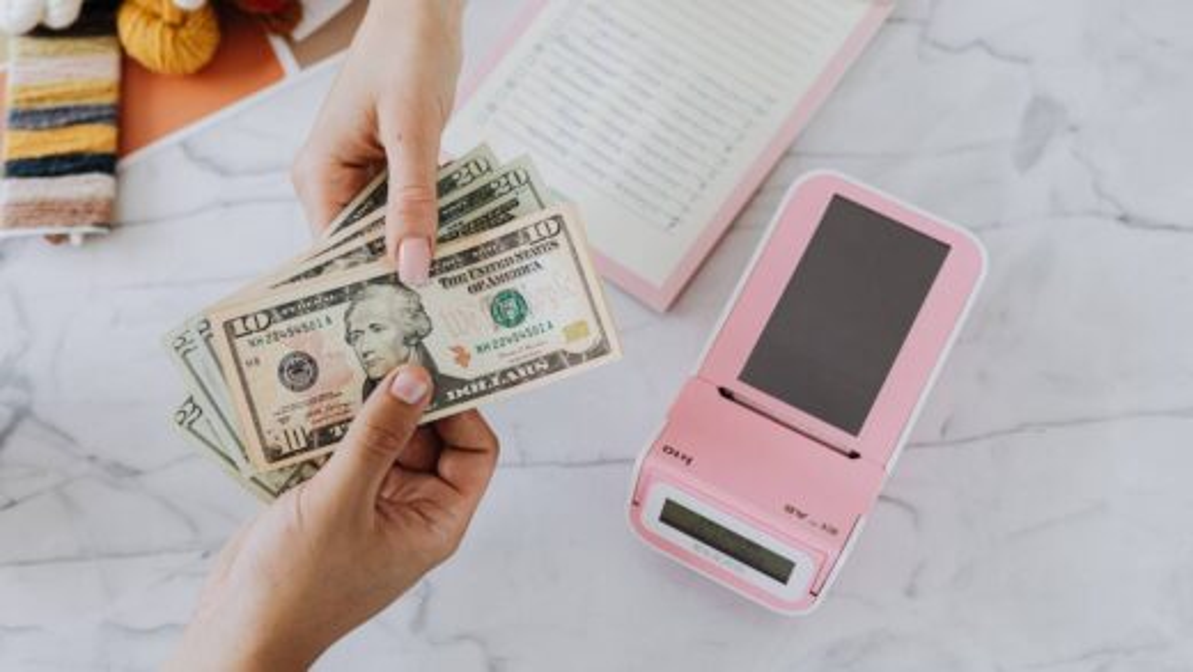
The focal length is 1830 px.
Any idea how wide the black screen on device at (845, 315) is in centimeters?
Approx. 5.5 centimeters

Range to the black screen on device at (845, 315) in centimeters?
Approx. 78.3 centimeters

